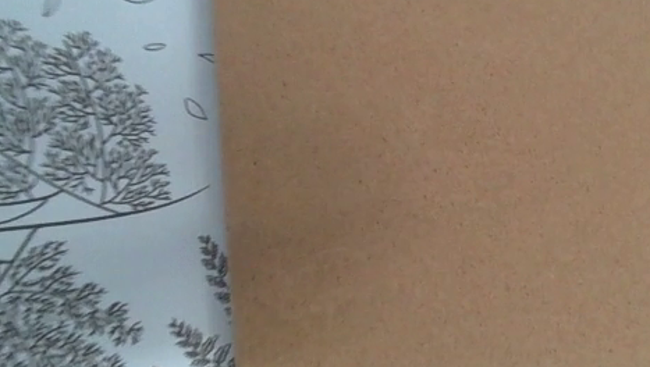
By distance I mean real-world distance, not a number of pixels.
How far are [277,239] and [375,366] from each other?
0.132 ft

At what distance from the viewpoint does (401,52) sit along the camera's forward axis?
0.548 feet

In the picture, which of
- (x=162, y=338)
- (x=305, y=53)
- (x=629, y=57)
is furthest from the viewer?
(x=629, y=57)

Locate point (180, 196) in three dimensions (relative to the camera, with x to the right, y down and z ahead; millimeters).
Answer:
(-35, 3, 148)

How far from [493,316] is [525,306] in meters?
0.01

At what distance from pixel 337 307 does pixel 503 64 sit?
3.31 inches

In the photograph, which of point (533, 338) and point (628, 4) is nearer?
point (533, 338)

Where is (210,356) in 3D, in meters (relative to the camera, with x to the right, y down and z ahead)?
(-0.027, 0.041, 0.143)

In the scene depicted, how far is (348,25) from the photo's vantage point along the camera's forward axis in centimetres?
16.5

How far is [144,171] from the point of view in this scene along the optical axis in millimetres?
148

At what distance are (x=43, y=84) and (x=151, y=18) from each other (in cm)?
3.0

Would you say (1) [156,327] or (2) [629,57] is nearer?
(1) [156,327]

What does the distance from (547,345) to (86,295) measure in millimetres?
119

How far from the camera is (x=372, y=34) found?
0.545ft

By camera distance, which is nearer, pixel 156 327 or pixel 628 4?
pixel 156 327

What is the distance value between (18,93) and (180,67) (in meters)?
0.04

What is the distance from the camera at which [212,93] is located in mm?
155

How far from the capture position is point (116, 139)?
0.15 metres

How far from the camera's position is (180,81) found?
154 mm

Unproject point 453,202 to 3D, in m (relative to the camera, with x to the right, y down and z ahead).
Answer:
(0.035, 0.005, 0.162)

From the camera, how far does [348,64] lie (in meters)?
0.16

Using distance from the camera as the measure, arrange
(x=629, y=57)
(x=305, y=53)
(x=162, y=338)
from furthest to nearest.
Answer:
(x=629, y=57), (x=305, y=53), (x=162, y=338)

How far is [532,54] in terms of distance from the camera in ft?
0.57
